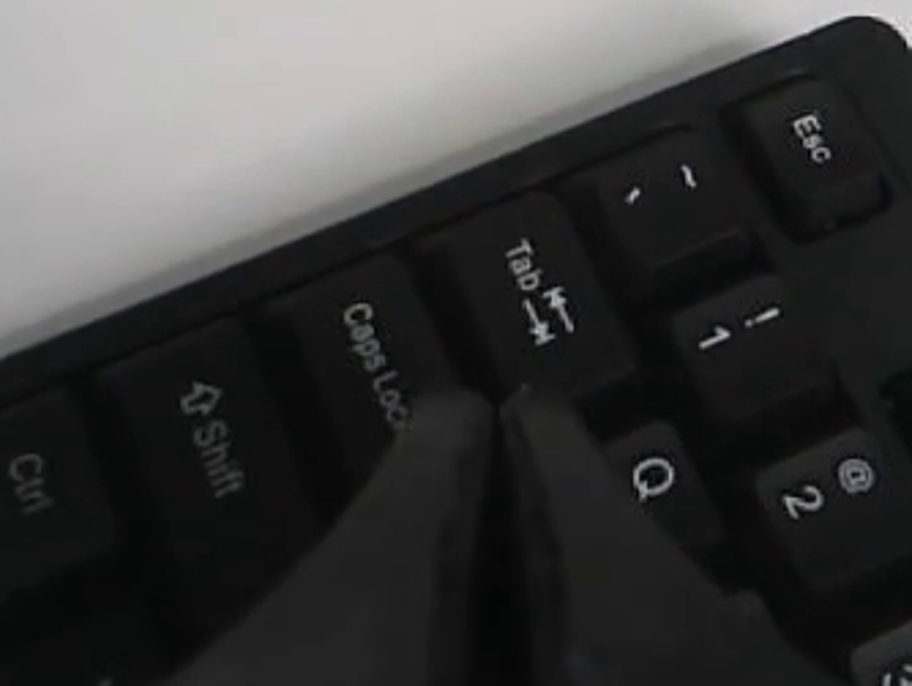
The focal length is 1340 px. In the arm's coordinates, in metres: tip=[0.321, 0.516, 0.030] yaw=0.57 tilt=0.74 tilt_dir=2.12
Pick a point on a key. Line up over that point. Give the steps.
Key: pixel (15, 482)
Where the gripper would land: (474, 595)
Offset right in the picture ≈ -0.049 m
Offset up in the picture ≈ 0.009 m
Picture right, in the arm's axes = (cos(yaw), sin(yaw)) = (cos(0.57), sin(0.57)) = (0.842, 0.540)
Picture up, in the arm's axes = (-sin(yaw), cos(yaw)) = (-0.540, 0.842)
Move = offset right × picture right + offset up × picture up = -0.049 × (0.842, 0.540) + 0.009 × (-0.540, 0.842) = (-0.046, -0.019) m
New position = tip + move = (0.321, 0.516) + (-0.046, -0.019) = (0.275, 0.497) m
Length of the move = √((-0.046)² + (-0.019)²) = 0.050 m
Lined up to begin with (within 0.02 m)? 0.050 ≥ 0.02, so no
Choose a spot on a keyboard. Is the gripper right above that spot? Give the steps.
Keyboard: pixel (834, 364)
Where the gripper would land: (474, 595)
Offset right in the picture ≈ 0.039 m
Offset up in the picture ≈ 0.024 m
Picture right, in the arm's axes = (cos(yaw), sin(yaw)) = (cos(0.57), sin(0.57)) = (0.842, 0.540)
Picture up, in the arm's axes = (-sin(yaw), cos(yaw)) = (-0.540, 0.842)
Move = offset right × picture right + offset up × picture up = 0.039 × (0.842, 0.540) + 0.024 × (-0.540, 0.842) = (0.020, 0.041) m
New position = tip + move = (0.321, 0.516) + (0.020, 0.041) = (0.341, 0.557) m
Length of the move = √(0.020² + 0.041²) = 0.046 m
Lined up (within 0.02 m)? 0.046 ≥ 0.02, so no
